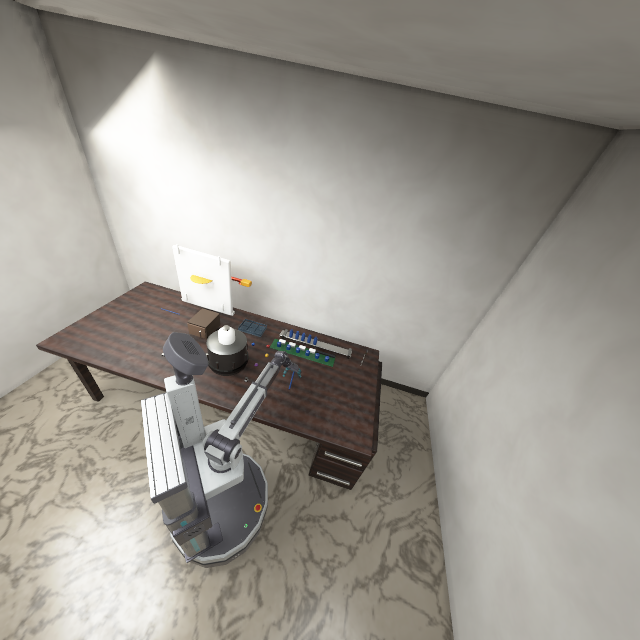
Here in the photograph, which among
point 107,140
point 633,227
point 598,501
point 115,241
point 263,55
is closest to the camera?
point 598,501

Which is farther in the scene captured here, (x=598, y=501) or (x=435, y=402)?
(x=435, y=402)

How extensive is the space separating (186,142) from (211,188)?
34.6 centimetres

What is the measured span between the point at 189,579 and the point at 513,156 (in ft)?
10.792

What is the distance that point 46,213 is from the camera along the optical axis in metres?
2.113

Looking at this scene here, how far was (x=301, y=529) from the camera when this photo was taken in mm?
1832

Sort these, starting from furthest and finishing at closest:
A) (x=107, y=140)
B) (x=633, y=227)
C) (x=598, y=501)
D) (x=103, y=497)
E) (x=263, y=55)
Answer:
(x=107, y=140) > (x=103, y=497) > (x=263, y=55) > (x=633, y=227) > (x=598, y=501)

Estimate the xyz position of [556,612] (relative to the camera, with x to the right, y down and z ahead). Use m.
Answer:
(0.983, 1.216, 1.060)

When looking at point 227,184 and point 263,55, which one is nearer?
point 263,55

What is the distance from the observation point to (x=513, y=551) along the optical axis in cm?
132.9

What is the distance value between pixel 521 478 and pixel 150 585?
222.5 centimetres

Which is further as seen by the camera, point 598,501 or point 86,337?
point 86,337

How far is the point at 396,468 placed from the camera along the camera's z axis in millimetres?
2286

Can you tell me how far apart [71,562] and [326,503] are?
1.601 m

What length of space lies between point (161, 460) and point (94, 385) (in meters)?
1.827

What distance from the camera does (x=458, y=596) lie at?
1.611 metres

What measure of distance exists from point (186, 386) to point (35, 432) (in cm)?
199.3

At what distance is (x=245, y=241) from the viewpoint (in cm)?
237.8

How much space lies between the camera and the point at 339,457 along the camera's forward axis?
5.656ft

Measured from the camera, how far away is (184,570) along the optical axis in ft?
5.172

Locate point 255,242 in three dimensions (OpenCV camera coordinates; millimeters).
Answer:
(-597, -717, 2360)

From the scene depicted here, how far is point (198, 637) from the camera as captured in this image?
4.567 ft

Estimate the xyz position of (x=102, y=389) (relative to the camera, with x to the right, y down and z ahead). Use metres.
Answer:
(-2.029, 0.648, 2.379)
